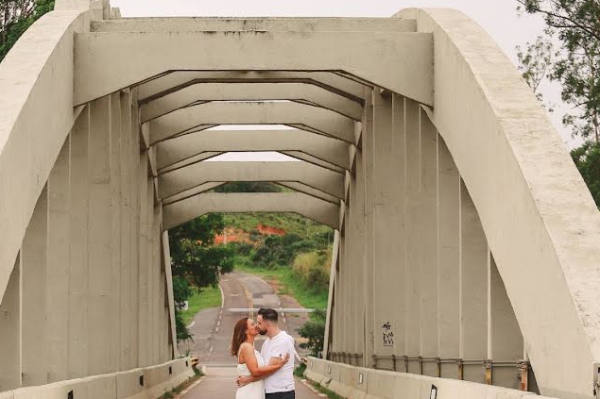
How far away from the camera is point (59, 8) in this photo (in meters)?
19.8

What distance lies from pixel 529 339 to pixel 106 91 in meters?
8.53

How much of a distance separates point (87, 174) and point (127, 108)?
3747 millimetres

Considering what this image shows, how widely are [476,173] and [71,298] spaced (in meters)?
8.67

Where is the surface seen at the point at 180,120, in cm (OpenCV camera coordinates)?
(-280, -185, 2965)

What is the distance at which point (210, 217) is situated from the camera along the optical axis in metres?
58.5

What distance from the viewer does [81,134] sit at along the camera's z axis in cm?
2158

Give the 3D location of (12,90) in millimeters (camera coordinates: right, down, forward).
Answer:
(-3389, -1294, 14929)

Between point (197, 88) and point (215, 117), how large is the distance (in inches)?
82.3

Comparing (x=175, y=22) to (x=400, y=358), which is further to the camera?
(x=400, y=358)

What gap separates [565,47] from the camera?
140 feet

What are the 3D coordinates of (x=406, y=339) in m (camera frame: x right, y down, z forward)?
(2.05, 2.69, 24.50)

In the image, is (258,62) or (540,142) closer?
(540,142)

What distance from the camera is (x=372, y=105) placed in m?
26.4

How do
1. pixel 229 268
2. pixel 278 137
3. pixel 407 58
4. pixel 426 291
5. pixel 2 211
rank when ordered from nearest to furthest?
pixel 2 211
pixel 407 58
pixel 426 291
pixel 278 137
pixel 229 268

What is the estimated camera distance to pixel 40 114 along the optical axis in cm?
1595

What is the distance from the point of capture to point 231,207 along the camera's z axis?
44290 mm

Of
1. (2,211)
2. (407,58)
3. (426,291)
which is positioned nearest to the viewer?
(2,211)

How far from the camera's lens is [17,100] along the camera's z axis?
14672 millimetres

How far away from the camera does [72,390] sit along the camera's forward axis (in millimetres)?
15385

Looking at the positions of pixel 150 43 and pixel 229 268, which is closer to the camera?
pixel 150 43

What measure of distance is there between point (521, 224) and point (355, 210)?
67.9ft

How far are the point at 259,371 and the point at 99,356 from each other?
39.0 ft
